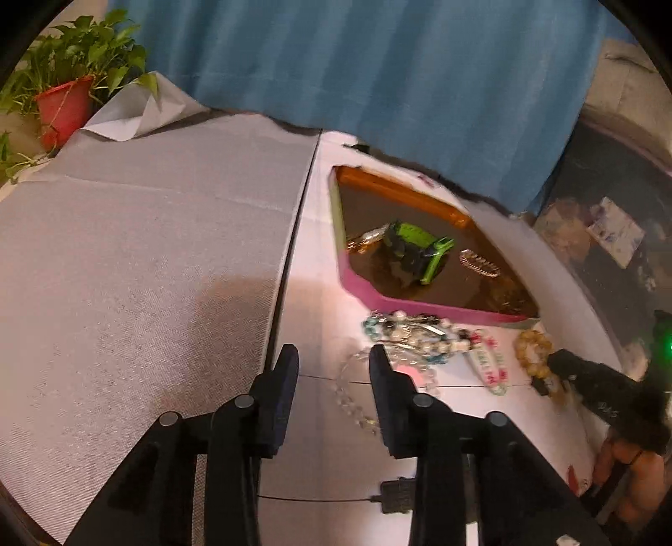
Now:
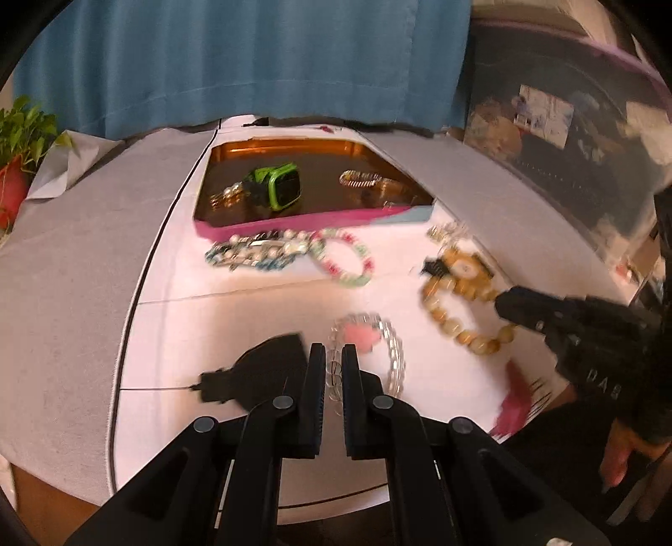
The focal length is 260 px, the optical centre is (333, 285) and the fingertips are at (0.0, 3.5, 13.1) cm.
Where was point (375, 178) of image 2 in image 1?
[494, 269]
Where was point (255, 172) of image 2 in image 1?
[400, 226]
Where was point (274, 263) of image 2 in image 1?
[438, 358]
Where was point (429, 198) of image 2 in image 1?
[534, 308]
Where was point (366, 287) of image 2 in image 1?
[504, 398]
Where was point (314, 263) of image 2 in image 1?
[468, 365]
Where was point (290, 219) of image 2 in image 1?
[445, 306]
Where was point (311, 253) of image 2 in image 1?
[468, 353]
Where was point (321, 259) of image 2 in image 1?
[480, 365]
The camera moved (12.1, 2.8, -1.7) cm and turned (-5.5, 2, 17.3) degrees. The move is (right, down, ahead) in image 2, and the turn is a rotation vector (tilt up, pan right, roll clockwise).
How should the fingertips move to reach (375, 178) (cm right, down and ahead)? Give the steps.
In image 1: (494, 269)
Lens distortion: too large to triangulate
Depth ≈ 30.8 cm
Right of the camera ≈ 5.3 cm
Down from the camera ≈ -13.6 cm
From the fingertips = (right, down, depth) - fingertips = (5.3, -13.6, 30.8) - (0.0, 3.5, 13.1) = (5.3, -17.1, 17.7) cm
Is that point where the fingertips would close? no
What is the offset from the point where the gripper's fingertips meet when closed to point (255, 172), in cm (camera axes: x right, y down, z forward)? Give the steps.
In image 1: (400, 226)
Lens distortion: too large to triangulate
Depth ≈ 25.8 cm
Right of the camera ≈ -8.7 cm
Down from the camera ≈ -12.4 cm
From the fingertips = (right, down, depth) - fingertips = (-8.7, -12.4, 25.8) - (0.0, 3.5, 13.1) = (-8.7, -15.9, 12.7) cm
Is that point where the fingertips would close? no
